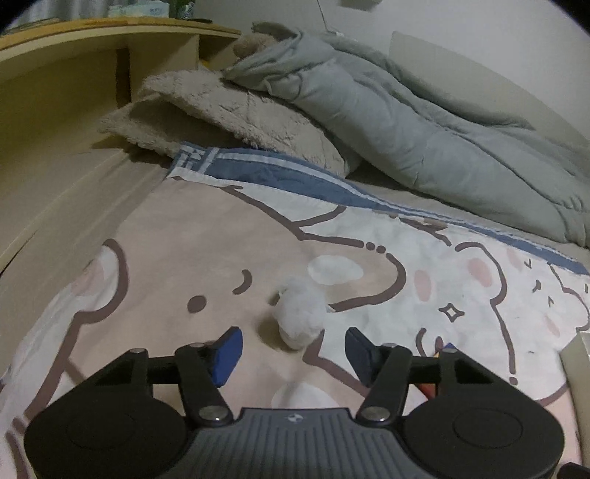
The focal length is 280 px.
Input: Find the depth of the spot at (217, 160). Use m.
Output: 0.404
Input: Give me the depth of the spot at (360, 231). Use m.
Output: 0.361
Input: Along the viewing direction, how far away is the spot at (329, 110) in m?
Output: 0.423
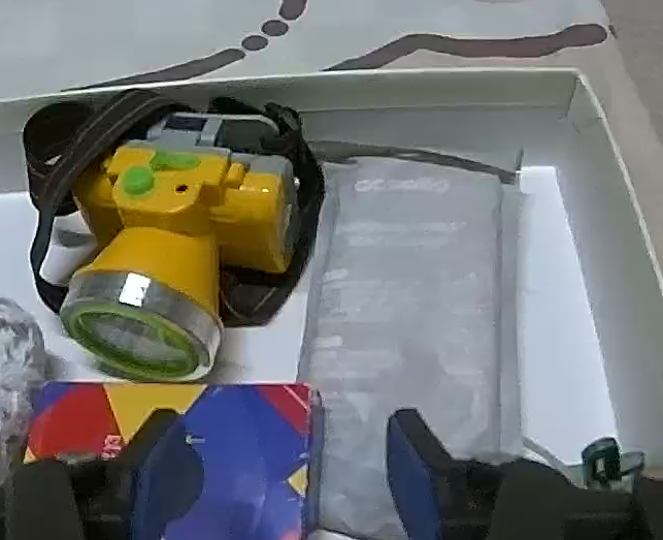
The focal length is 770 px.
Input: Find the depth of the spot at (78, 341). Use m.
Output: 0.236
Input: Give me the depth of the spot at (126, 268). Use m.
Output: 0.224
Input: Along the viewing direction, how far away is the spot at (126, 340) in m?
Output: 0.231
